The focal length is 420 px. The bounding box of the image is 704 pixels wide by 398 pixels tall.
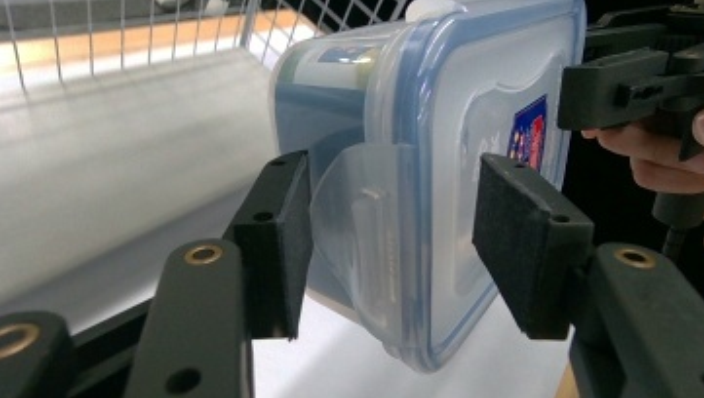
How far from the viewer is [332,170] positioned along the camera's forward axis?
0.12 metres

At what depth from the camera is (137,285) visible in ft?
0.95

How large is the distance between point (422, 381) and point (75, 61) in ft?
1.29

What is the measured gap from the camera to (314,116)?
12.3 centimetres

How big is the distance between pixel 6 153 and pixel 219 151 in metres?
0.14

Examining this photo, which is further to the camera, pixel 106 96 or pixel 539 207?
pixel 106 96

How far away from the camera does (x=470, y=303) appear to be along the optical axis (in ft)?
0.55

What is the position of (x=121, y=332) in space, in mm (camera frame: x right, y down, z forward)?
(-38, 22, 72)

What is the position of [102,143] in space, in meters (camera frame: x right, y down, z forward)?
(-0.190, -0.043, 0.328)

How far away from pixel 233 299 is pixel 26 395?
0.084 ft

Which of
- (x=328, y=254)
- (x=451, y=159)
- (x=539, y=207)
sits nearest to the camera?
(x=539, y=207)

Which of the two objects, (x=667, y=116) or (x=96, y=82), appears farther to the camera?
(x=96, y=82)

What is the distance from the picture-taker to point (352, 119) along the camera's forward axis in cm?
11.1

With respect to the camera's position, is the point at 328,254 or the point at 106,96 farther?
the point at 106,96

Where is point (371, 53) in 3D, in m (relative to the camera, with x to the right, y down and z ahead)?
(0.005, -0.037, 0.107)

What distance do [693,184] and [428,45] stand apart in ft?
0.66

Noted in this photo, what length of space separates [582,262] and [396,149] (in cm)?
4.6

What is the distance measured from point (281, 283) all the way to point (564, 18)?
0.16 metres

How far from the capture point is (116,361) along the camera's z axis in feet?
0.22

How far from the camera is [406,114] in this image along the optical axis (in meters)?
0.10

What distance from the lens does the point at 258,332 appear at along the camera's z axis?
0.09 meters

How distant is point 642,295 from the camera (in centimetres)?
6.2

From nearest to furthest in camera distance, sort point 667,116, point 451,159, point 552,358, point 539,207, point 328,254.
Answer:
point 539,207, point 451,159, point 328,254, point 667,116, point 552,358
